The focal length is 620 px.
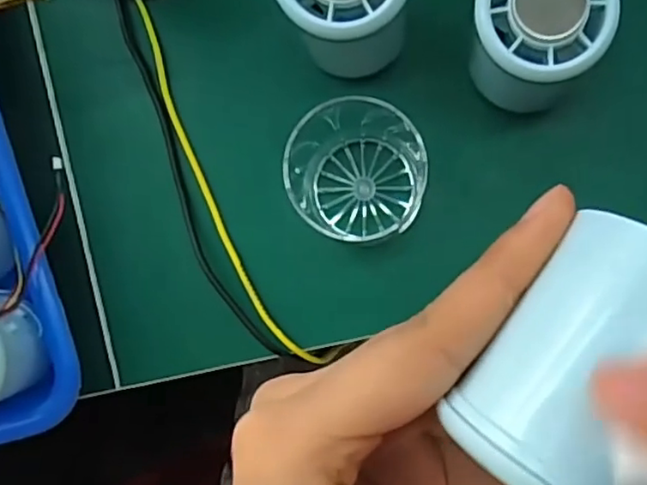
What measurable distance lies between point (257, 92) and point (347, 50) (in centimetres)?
5.0

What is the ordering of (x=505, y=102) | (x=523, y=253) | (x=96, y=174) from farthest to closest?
(x=96, y=174) > (x=505, y=102) > (x=523, y=253)

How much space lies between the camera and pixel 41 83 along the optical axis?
333mm

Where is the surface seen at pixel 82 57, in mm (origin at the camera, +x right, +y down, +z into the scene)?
(-120, -92, 348)

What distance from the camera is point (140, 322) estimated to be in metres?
0.335

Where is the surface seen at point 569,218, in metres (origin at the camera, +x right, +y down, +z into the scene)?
(0.053, -0.005, 0.129)

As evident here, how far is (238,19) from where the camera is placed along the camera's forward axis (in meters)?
0.334

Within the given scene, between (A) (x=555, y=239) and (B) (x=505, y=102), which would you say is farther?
(B) (x=505, y=102)

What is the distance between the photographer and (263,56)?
33.3 cm

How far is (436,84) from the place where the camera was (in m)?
0.321

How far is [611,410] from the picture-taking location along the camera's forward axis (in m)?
0.098

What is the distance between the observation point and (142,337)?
0.334 metres

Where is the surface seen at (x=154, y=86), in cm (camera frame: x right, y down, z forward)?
(-8.1, -7.5, 32.9)

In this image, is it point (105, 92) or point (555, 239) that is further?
point (105, 92)

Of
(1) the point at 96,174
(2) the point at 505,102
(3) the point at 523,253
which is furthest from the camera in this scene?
(1) the point at 96,174

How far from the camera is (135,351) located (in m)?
0.330

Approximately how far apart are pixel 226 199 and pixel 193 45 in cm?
7.8

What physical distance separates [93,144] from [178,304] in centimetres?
9.2

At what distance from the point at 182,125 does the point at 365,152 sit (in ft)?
0.302

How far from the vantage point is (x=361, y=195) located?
1.013 ft

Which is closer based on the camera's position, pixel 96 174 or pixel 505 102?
pixel 505 102

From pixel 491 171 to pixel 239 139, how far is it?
0.432 feet
